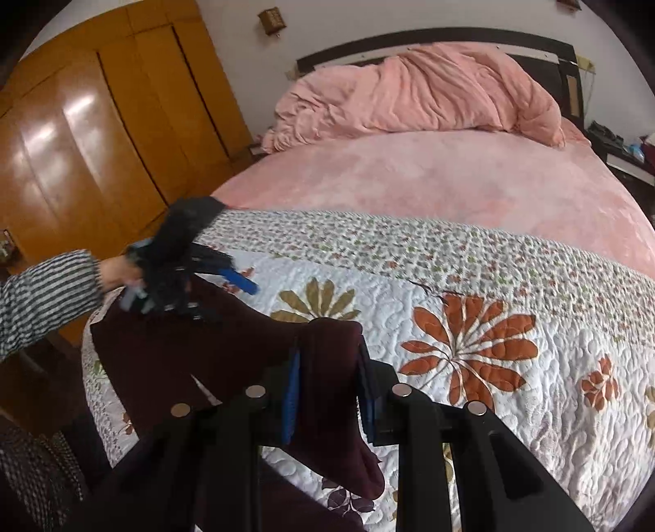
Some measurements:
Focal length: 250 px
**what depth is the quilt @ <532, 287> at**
256 millimetres.

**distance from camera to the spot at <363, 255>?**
416 millimetres.

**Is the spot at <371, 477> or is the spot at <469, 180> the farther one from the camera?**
The spot at <469, 180>.

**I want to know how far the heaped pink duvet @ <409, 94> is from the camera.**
819 millimetres.

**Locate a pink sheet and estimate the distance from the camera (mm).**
<450, 176>, 529 millimetres

